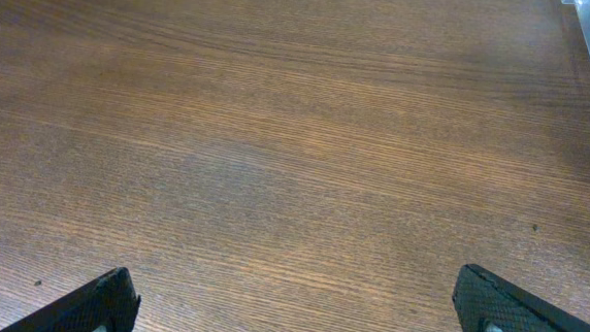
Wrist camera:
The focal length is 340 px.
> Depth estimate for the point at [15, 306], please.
0.22m.
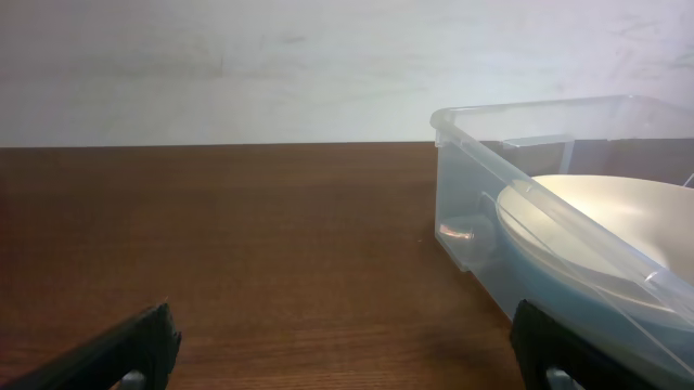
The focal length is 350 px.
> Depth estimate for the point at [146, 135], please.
0.59m.
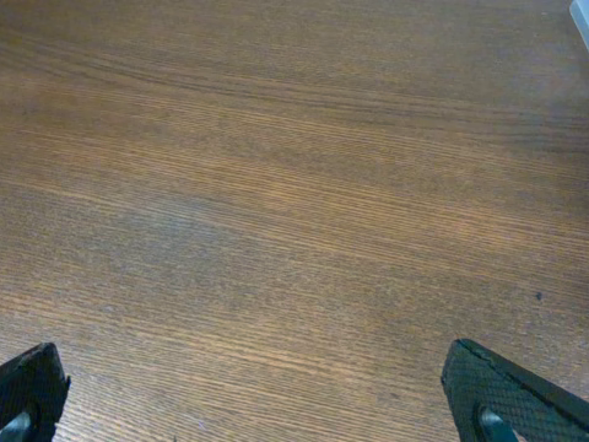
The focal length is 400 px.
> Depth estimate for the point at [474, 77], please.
0.31m.
